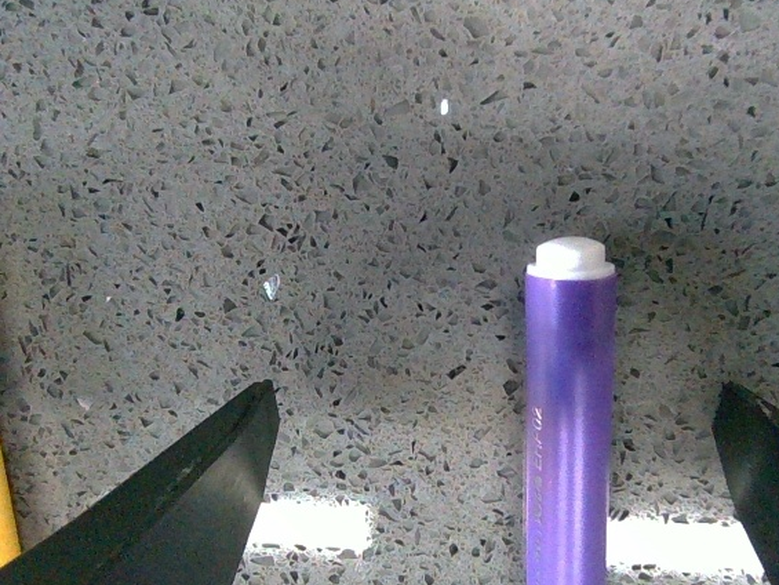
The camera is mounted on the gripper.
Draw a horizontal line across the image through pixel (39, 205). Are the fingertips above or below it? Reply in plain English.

The fingertips appear below pixel (39, 205) in the image.

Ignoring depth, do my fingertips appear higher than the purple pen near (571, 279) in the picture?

No.

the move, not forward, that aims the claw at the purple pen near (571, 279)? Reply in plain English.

For the TCP to aim directly at the purple pen, the required in-plane correction is 1.2 centimetres right and 2.6 centimetres up.

